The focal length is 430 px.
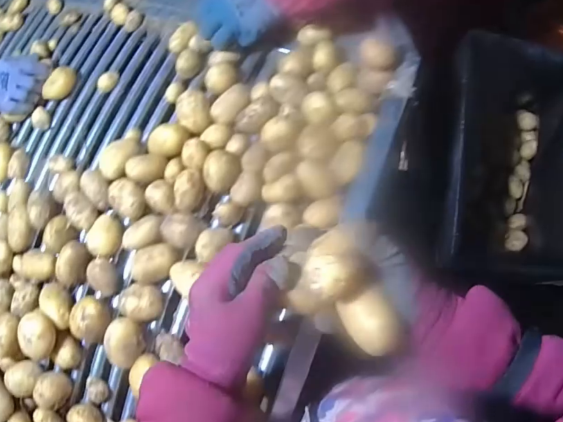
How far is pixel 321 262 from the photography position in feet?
1.125

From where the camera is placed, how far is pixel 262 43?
0.616 m

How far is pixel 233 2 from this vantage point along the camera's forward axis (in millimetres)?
519

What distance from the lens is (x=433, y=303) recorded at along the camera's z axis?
36.1cm

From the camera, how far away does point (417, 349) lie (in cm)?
35.9

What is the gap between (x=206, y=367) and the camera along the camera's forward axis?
0.325 m

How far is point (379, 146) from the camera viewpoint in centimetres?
49.0

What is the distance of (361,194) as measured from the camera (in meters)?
0.477

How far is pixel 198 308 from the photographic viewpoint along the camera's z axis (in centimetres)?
34.3
